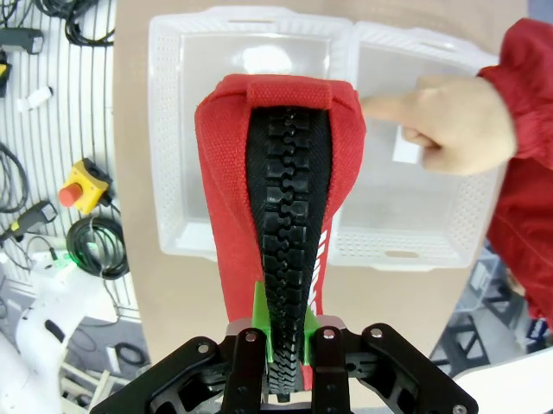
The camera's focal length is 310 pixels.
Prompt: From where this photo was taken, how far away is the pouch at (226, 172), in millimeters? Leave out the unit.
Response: 96

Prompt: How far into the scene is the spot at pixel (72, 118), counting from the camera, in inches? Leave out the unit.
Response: 20.0

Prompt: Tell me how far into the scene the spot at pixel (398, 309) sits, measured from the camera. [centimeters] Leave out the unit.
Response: 51.2

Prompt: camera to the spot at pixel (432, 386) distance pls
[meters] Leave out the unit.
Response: 0.076

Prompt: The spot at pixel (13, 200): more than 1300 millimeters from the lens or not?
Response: No.

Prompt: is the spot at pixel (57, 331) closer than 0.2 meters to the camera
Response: No.

